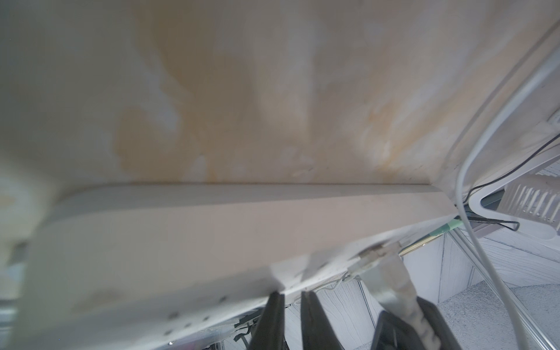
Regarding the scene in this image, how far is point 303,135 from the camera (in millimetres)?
54

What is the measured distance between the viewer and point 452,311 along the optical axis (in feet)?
2.30

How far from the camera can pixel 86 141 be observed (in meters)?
0.04

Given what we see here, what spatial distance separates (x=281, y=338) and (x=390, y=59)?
0.08 meters

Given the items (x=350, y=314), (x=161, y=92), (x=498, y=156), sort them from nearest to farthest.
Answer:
(x=161, y=92) → (x=498, y=156) → (x=350, y=314)

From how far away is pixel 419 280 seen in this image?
72.2 cm

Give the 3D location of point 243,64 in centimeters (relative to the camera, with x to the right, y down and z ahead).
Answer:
(-0.7, -2.0, 3.6)

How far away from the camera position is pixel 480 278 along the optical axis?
72.0 centimetres

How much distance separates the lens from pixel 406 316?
88 mm

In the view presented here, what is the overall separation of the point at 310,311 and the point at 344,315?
72.2cm

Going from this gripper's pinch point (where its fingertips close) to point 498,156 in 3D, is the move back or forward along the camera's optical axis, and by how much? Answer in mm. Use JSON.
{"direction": "forward", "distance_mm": 78}

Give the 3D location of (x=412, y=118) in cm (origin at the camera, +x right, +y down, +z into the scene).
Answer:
(4.5, -2.0, 6.8)

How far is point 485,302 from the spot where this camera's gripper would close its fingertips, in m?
0.99

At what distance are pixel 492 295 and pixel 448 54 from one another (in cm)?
103.8

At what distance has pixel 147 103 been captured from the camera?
3.5 centimetres

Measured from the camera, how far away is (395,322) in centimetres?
8.8

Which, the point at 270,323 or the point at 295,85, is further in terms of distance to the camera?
the point at 270,323

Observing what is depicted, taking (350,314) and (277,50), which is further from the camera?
(350,314)

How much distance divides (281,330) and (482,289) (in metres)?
1.03

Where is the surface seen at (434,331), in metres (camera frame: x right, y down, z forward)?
(0.069, 0.065, 0.089)

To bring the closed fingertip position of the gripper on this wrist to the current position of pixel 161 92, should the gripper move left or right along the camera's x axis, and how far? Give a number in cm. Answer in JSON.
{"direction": "left", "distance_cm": 2.2}

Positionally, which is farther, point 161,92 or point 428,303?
point 428,303

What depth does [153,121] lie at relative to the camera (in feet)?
0.13

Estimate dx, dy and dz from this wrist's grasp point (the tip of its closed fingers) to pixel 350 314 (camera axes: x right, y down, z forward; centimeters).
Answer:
(22.5, 37.3, 55.8)

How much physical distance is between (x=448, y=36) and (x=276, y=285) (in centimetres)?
9.5

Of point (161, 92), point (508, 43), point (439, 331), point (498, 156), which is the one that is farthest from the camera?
point (498, 156)
